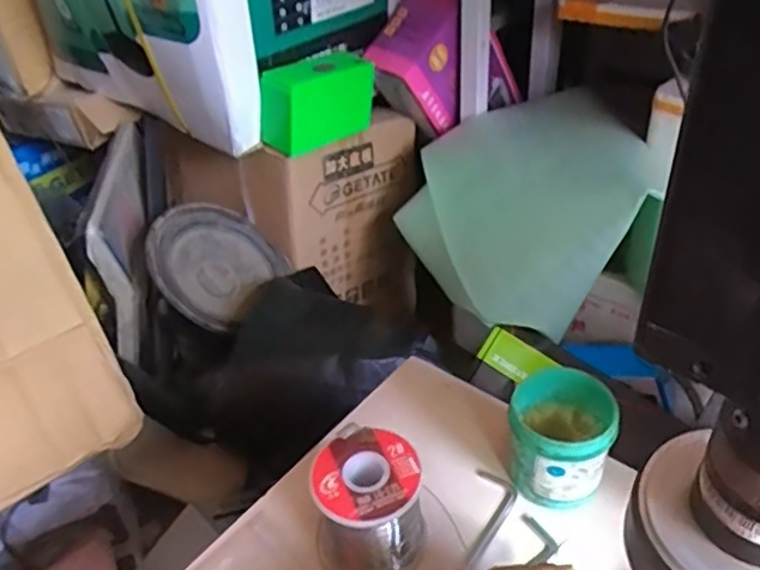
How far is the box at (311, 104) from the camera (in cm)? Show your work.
Opposite edges: (261, 104), (372, 104)
True size ≈ 15.1 cm
Size in pixels = 372 - 261 = 111 px
Focal length ≈ 680 px
Depth = focal length · true size / size in pixels = 680 · 15.1 / 111 = 92.5 cm
